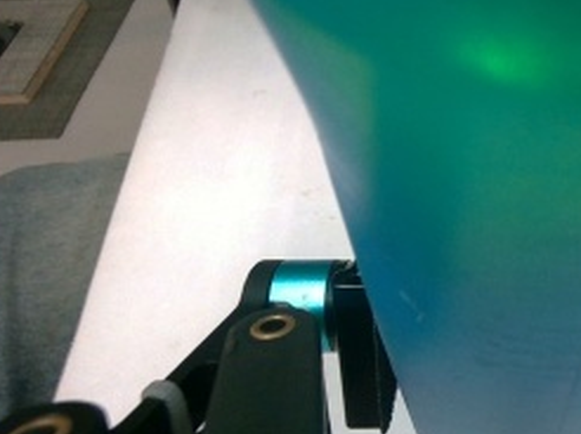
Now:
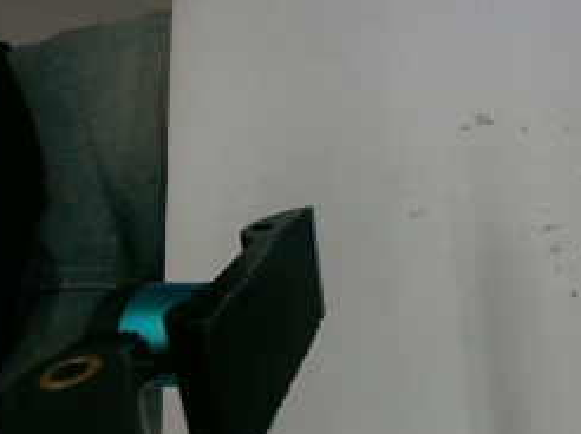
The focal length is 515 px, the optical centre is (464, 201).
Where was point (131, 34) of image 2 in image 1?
[93, 171]
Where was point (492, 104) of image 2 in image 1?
hidden
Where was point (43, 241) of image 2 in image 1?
out of view
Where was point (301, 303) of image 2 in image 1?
on the gripper
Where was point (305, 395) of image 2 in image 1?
out of view
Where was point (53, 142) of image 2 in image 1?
out of view
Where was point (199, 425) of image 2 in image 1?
on the gripper
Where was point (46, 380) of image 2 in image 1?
on the gripper
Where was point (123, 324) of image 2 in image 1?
on the gripper
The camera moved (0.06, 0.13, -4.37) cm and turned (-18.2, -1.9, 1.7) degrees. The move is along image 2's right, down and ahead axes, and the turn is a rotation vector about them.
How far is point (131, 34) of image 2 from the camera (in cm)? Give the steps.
In image 1: (93, 171)
Lens distortion: small
Without the rotation = (93, 171) rotated by (18.2, 1.9, -1.7) degrees = (91, 12)
Shift in x = 91 - 131 = -40 px
Pixels from centre = 91 - 464 = -373 px
Depth = (focal length · move right - pixels from centre · move ahead) / shift = (515 · 0.06 - (-373) · (-4.37)) / (-40) = (30.9 - 1630.01) / (-40) = -1599.11 / (-40) = 40.0 cm
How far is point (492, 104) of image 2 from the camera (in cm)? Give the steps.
In image 1: hidden, so can't triangulate
Depth by eye ≈ 26.6 cm
